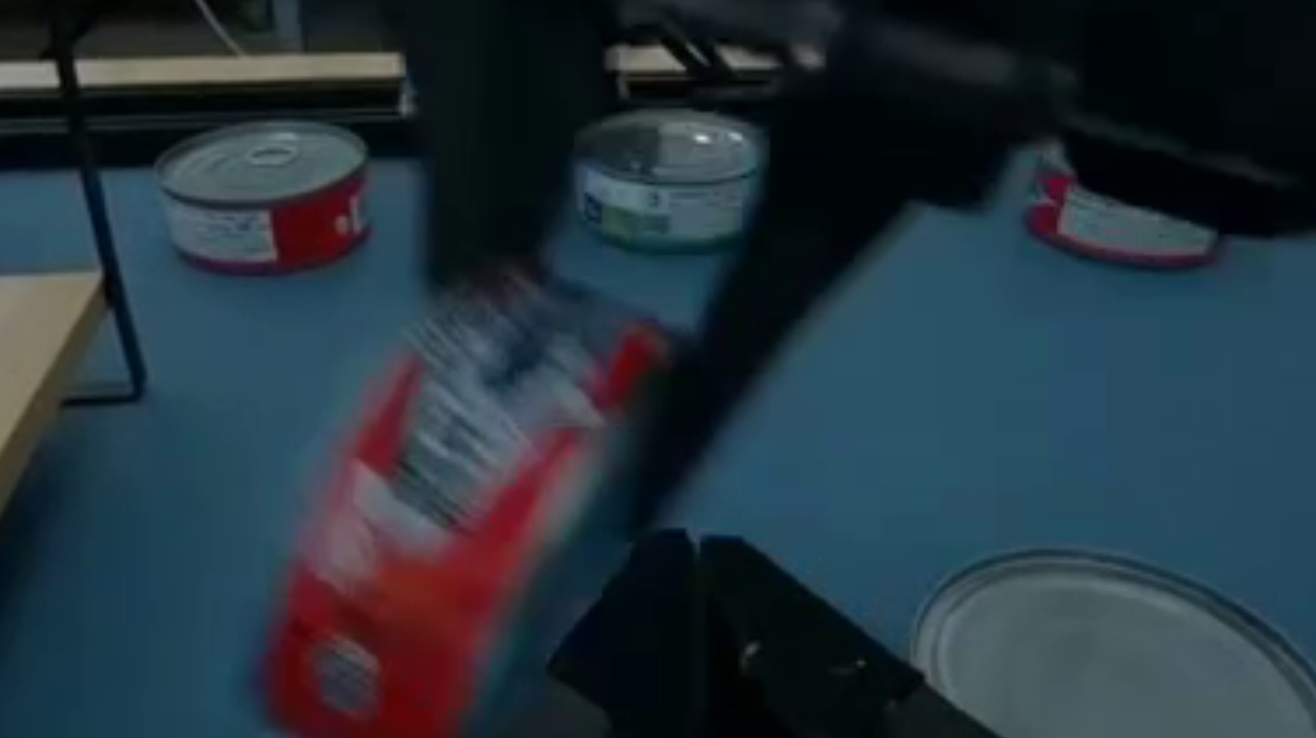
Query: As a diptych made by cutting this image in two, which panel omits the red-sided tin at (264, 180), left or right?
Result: right
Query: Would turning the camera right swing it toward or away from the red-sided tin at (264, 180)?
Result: away from
